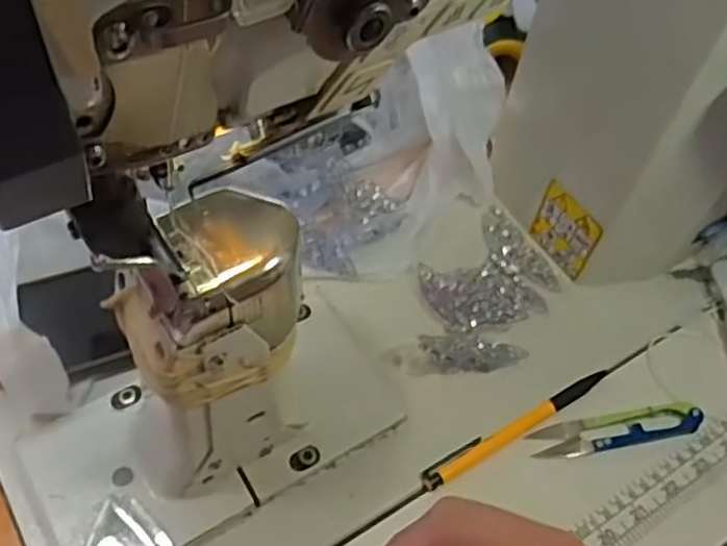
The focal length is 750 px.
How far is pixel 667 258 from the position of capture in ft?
1.677

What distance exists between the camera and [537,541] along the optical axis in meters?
0.248

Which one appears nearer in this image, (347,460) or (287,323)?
(287,323)

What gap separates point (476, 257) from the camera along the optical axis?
51.6 centimetres

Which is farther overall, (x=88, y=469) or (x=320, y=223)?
(x=320, y=223)

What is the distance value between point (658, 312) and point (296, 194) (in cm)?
26.2

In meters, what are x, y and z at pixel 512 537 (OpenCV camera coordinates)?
(0.049, 0.086, 0.246)

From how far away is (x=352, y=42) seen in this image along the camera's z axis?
17.6 cm

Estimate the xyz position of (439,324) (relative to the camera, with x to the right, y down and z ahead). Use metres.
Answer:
(0.049, 0.033, 0.486)

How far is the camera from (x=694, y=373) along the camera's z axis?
0.481 m

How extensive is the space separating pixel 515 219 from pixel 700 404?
0.569 ft

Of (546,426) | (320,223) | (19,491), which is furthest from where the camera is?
(320,223)

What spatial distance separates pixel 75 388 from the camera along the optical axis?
0.440 m

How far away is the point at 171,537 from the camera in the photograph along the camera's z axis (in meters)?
0.390

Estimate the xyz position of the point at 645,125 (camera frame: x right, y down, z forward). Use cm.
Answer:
(15.7, -8.2, 41.9)

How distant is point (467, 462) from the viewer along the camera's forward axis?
1.419 ft

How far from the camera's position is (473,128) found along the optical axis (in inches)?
19.10

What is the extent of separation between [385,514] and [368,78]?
10.71 inches

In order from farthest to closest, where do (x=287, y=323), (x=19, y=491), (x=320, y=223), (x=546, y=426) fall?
(x=320, y=223) > (x=546, y=426) > (x=19, y=491) > (x=287, y=323)

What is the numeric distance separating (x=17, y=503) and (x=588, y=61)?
40.2 centimetres

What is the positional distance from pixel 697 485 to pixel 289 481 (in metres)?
0.234

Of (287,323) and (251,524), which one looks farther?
(251,524)

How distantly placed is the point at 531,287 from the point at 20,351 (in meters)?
0.314
